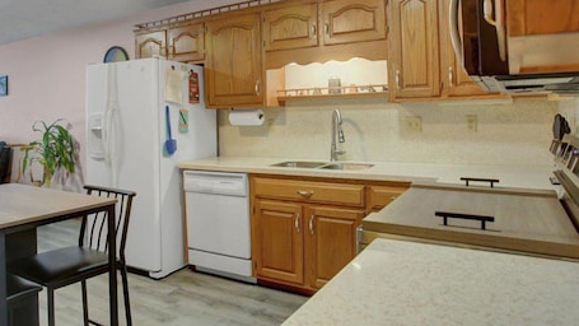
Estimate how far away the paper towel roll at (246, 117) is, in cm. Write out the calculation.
Edge pixels: (228, 118), (265, 118)
Real span: about 32.3 cm
Apparent span = 265 - 228 = 37 px
Focal length: about 390 px
Depth = focal length * real span / apparent span = 390 * 32.3 / 37 = 340.5 cm
